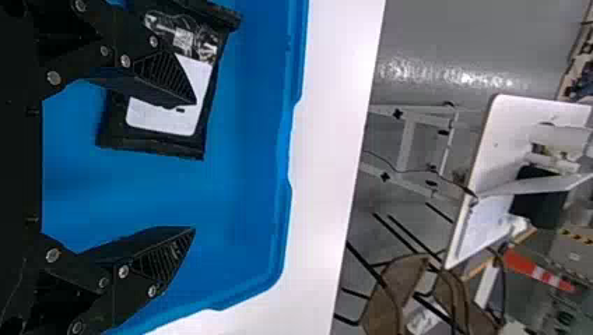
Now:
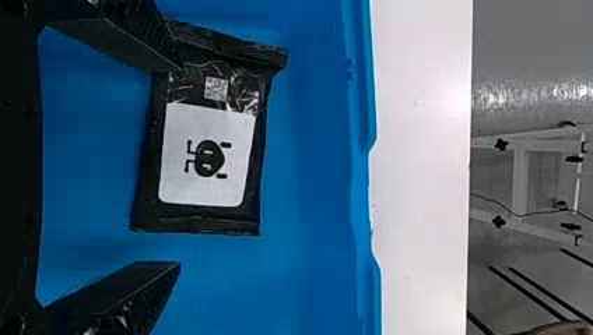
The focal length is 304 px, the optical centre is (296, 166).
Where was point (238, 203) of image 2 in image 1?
[190, 133]
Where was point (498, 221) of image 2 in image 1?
[385, 176]
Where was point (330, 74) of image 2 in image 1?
[274, 43]
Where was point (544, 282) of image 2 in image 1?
[410, 227]
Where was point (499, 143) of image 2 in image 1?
[396, 112]
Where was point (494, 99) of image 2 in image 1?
[400, 73]
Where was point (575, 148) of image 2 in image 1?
[445, 124]
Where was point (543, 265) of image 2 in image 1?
[411, 214]
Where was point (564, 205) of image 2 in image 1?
[434, 169]
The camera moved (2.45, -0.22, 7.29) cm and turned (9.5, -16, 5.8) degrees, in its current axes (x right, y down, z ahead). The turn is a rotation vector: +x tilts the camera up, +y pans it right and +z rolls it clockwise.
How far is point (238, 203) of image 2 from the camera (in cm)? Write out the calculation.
In image 1: (190, 133)
Lens distortion: small
Corrected for the turn = (190, 133) rotated by (-9.5, 16, -5.8) degrees = (279, 190)
Shift in x = 279 - 238 = 41 px
Pixels from centre = 279 - 296 = -17 px
Depth = (focal length * move right - pixels from centre * move ahead) / shift = (304 * 2.45 - (-17) * 7.29) / 41 = (744.8 - (-123.93)) / 41 = 868.73 / 41 = 21.2 cm
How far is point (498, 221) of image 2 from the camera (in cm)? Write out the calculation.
In image 1: (385, 176)
Lens distortion: small
Corrected for the turn = (385, 176) rotated by (-9.5, 16, -5.8) degrees = (495, 217)
Shift in y = 217 - 221 = -4 px, too small to triangulate
Depth by eye: about 104.1 cm
